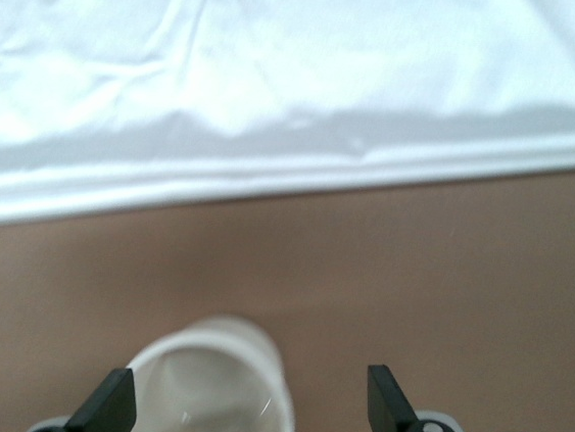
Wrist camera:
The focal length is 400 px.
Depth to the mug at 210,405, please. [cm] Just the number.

27.1

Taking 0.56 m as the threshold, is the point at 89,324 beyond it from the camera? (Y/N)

N

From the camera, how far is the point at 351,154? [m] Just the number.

0.285

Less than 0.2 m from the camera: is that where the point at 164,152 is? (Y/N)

N

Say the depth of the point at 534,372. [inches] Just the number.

10.8

